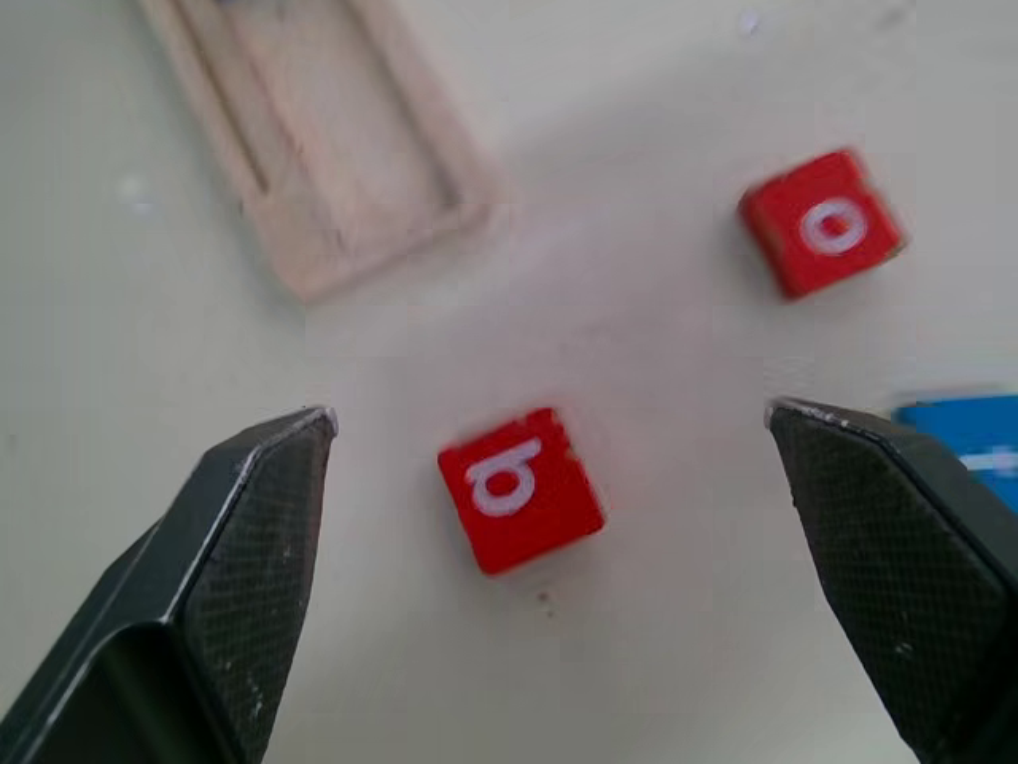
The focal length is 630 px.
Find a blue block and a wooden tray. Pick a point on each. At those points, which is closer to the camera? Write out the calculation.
Blue block: at (977, 428), depth ≈ 13.5 cm
Wooden tray: at (347, 155), depth ≈ 16.4 cm
Comparison: 13.5 < 16.4
Closer: blue block
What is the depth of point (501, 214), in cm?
16.2
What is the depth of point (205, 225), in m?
0.164
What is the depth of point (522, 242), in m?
0.160
